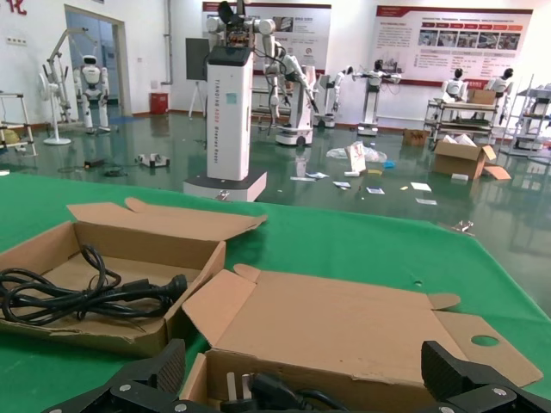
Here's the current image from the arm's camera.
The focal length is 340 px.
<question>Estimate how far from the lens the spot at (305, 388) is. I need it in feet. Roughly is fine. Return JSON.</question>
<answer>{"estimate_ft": 1}</answer>
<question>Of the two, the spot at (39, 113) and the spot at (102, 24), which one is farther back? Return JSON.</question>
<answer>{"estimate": "spot at (102, 24)"}</answer>
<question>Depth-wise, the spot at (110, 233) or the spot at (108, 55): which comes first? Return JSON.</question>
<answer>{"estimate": "spot at (110, 233)"}</answer>
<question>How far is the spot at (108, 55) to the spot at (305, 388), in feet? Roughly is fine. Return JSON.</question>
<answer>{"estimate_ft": 24}</answer>
